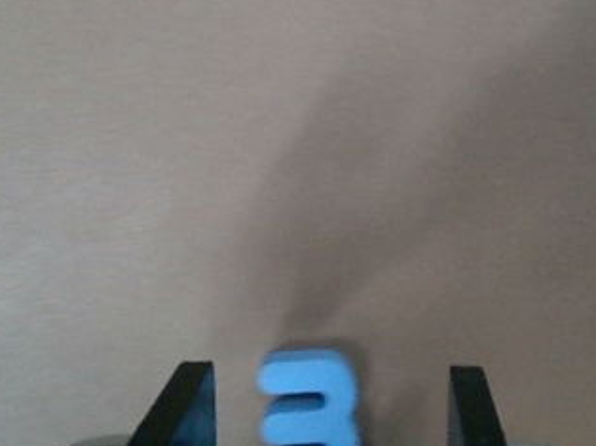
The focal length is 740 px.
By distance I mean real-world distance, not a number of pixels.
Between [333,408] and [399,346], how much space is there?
0.076ft

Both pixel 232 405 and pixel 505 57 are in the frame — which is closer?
pixel 505 57

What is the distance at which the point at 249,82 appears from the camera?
18.4 cm

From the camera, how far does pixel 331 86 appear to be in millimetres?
183

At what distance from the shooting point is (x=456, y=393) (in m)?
0.15

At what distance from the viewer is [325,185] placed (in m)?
0.19

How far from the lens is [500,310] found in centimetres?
19.3

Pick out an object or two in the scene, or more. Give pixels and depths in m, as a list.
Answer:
- small blue letter (310, 418): 0.194 m

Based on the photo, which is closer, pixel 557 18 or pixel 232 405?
pixel 557 18

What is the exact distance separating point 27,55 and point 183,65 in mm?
38

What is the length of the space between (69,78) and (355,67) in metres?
0.07

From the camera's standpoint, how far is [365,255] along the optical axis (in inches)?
7.53

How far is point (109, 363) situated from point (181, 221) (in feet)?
0.14

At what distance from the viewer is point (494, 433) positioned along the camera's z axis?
0.13 meters

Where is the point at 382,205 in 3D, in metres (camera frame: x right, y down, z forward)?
(0.022, -0.005, 0.188)

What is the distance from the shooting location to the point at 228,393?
200 mm

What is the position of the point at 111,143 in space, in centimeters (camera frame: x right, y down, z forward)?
(-4.6, -2.0, 18.8)
